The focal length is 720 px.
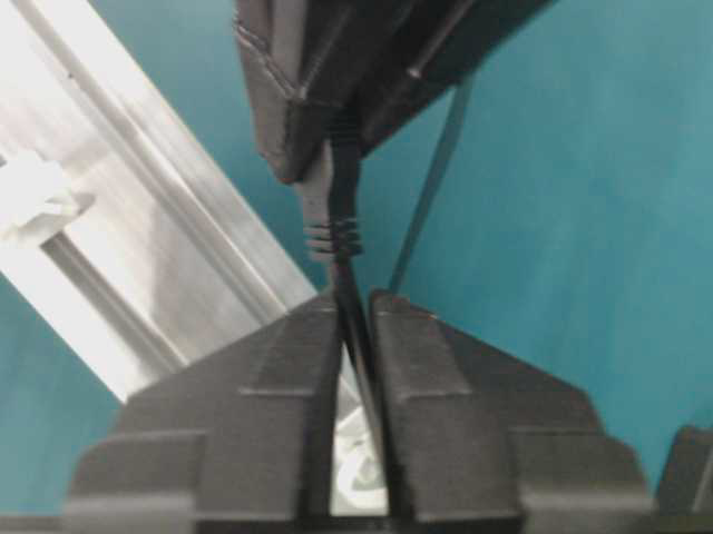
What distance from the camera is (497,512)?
0.068m

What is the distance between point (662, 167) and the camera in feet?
0.944

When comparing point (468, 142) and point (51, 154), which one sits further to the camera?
point (468, 142)

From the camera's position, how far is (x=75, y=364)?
0.216 meters

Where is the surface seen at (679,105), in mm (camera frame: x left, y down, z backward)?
(-131, -69, -289)

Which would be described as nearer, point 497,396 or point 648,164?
point 497,396

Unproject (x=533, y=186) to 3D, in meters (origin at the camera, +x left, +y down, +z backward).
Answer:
(-0.067, -0.034, -0.268)

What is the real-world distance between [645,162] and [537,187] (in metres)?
0.051

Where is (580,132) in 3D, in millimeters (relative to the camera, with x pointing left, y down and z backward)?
(-86, -55, -274)

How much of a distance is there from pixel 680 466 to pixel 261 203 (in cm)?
19.5

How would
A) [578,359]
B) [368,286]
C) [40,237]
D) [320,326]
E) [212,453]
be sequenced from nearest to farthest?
[212,453]
[320,326]
[40,237]
[368,286]
[578,359]

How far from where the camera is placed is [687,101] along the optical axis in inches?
11.44

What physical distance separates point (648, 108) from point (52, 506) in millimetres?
255

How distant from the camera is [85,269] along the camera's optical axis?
187mm

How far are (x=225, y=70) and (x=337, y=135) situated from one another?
10.3 centimetres

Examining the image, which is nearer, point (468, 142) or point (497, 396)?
point (497, 396)

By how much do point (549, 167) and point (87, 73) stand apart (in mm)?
164

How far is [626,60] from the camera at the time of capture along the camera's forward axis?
0.279 m

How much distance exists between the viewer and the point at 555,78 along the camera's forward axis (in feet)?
0.880

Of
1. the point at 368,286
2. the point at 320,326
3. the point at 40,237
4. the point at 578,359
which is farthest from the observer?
the point at 578,359

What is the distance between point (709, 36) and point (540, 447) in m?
0.276

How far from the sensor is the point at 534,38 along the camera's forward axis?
0.866 feet

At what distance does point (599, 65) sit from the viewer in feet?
0.901
